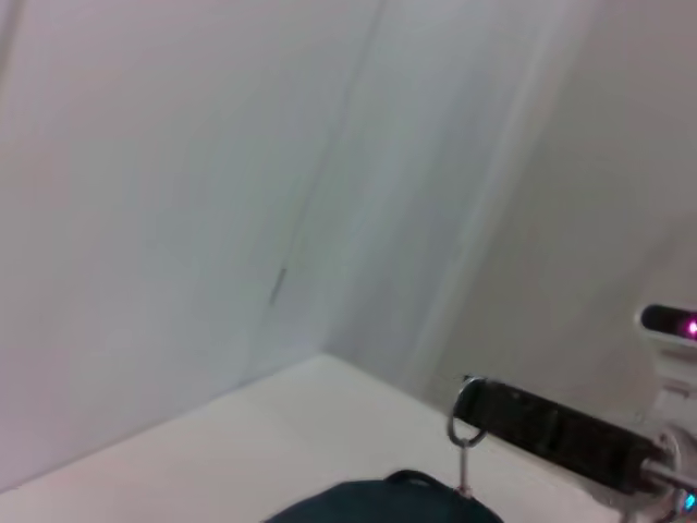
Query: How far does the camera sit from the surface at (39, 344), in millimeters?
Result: about 432 mm
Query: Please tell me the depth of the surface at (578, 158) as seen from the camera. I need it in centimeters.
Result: about 135.6 cm
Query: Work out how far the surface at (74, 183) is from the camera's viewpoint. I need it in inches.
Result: about 15.5 in
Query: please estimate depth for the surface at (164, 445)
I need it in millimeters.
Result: about 599 mm
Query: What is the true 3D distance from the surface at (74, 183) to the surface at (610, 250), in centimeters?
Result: about 121.2 cm
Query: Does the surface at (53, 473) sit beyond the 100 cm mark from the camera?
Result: no
